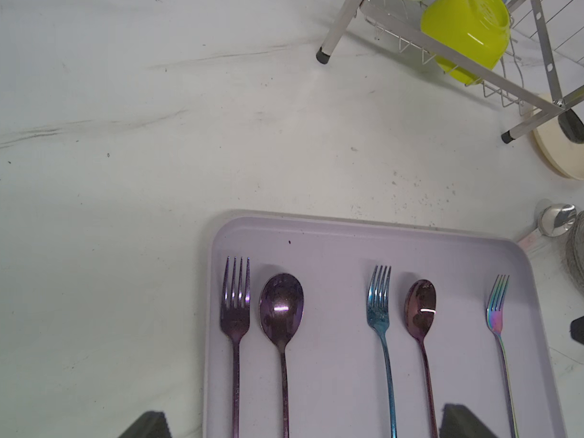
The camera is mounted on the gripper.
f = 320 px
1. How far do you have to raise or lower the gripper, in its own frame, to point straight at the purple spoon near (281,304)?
Down by 0.076 meters
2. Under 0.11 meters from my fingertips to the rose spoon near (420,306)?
No
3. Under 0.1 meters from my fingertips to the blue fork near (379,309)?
No
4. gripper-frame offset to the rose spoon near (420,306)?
Right by 0.135 meters; down by 0.109 meters; forward by 0.186 meters
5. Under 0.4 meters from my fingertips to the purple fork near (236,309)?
Yes
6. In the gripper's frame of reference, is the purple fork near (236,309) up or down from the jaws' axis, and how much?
Down by 0.077 meters
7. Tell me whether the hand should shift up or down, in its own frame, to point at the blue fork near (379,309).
Down
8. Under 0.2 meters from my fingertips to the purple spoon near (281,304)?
Yes
